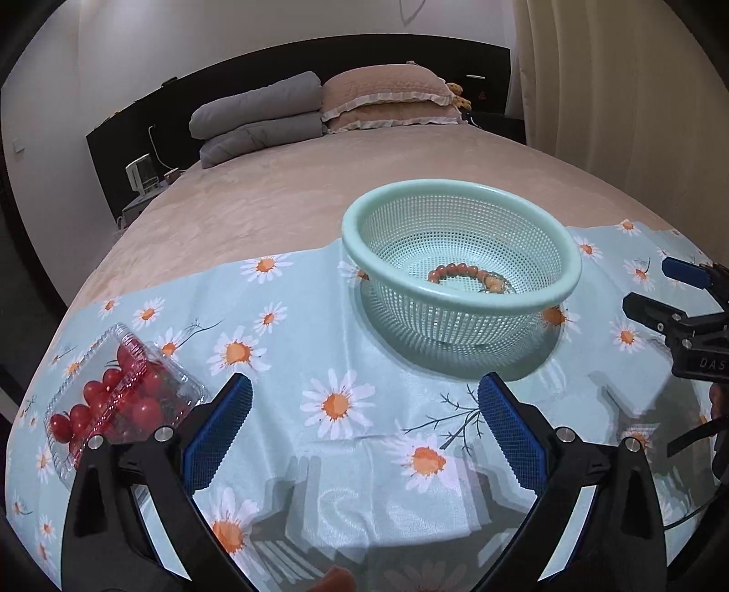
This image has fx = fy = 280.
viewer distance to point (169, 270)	36.9 cm
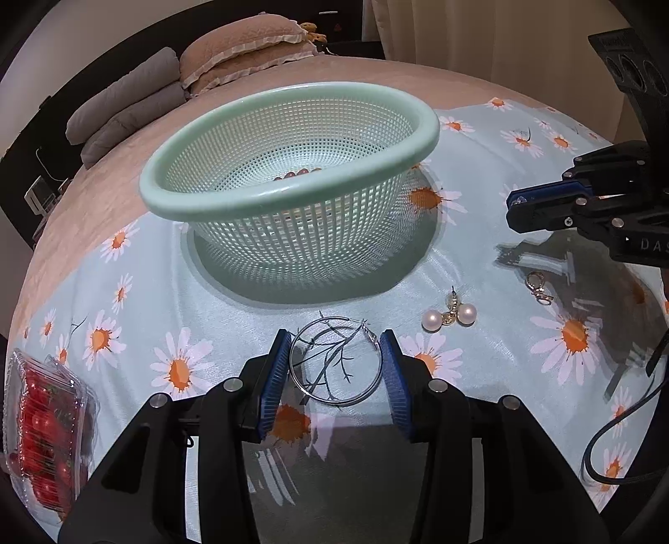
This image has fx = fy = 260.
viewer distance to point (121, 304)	16.5 cm
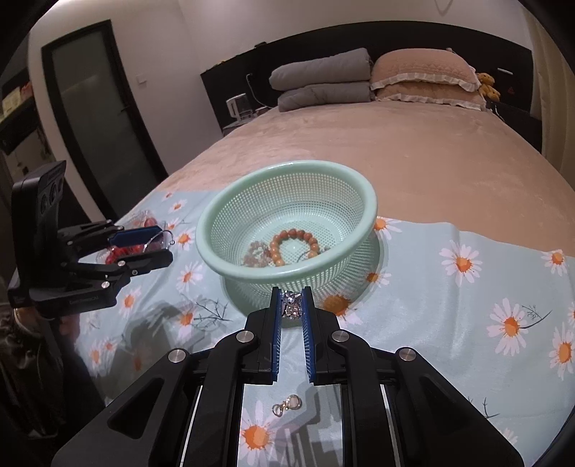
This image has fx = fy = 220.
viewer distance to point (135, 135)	137.3 cm
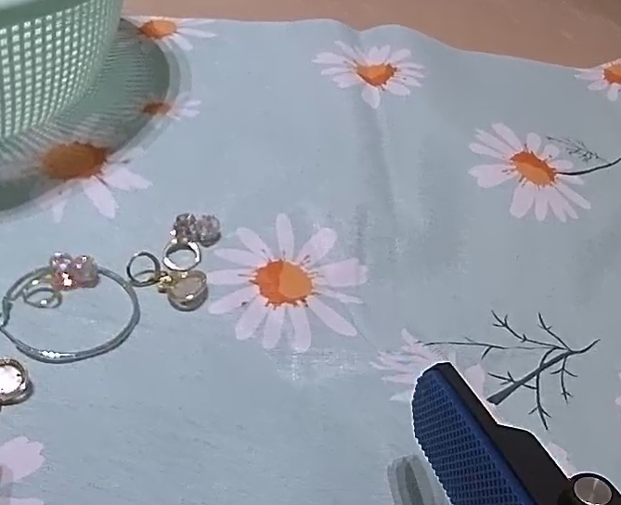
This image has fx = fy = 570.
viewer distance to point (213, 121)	24.6 cm
